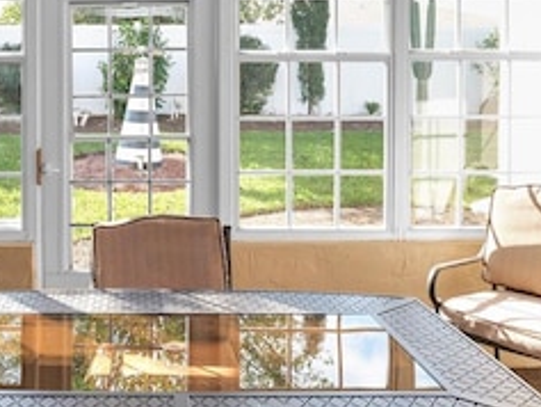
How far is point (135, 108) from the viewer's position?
19.4 feet

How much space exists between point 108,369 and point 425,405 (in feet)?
2.56

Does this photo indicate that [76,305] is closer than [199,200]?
Yes

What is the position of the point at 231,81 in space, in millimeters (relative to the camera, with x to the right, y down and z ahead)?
(-222, -673, 5893)

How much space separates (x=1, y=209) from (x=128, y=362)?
338 cm

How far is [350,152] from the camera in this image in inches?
238

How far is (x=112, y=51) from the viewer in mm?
5892

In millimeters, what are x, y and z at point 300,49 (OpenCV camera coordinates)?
(154, -854, 5992)

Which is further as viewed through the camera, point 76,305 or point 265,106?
point 265,106

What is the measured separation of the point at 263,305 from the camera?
3512mm

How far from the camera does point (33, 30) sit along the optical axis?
5780mm

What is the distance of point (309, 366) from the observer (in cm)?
270

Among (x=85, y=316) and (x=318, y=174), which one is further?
(x=318, y=174)

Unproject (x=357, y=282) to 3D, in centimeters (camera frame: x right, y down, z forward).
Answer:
(47, 44, 589)

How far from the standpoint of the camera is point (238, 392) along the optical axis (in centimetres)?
243

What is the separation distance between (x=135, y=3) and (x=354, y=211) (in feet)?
5.53

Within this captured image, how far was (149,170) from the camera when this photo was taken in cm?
593

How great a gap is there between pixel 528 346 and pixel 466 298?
0.58 metres

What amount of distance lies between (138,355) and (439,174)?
3.59m

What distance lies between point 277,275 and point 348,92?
3.60 feet

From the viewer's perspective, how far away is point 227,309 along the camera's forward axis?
3.41 metres
